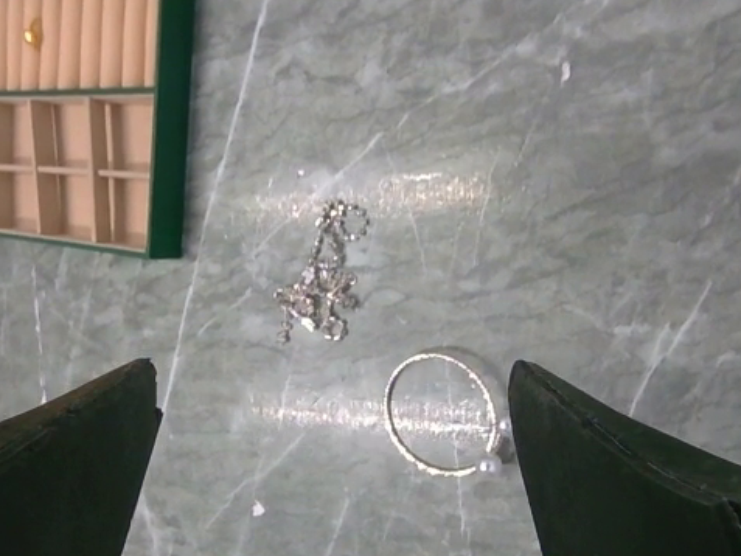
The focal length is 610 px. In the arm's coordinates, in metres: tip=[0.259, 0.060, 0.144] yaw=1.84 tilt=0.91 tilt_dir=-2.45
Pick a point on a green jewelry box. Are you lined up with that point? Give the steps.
Green jewelry box: at (56, 70)
Spot straight below the gripper: (488, 321)
Offset right in the picture ≈ -0.247 m
Offset up in the picture ≈ 0.136 m
Picture right, in the arm's axes = (cos(yaw), sin(yaw)) = (cos(1.84), sin(1.84)) = (-0.266, 0.964)
Picture up, in the arm's axes = (-sin(yaw), cos(yaw)) = (-0.964, -0.266)
Move = offset right * picture right + offset up * picture up = -0.247 * (-0.266, 0.964) + 0.136 * (-0.964, -0.266) = (-0.065, -0.274) m
New position = tip + move = (0.259, 0.060) + (-0.065, -0.274) = (0.194, -0.214) m
Length of the move = sqrt((-0.065)^2 + (-0.274)^2) = 0.282 m
Lined up (within 0.02 m)? 0.282 >= 0.02, so no
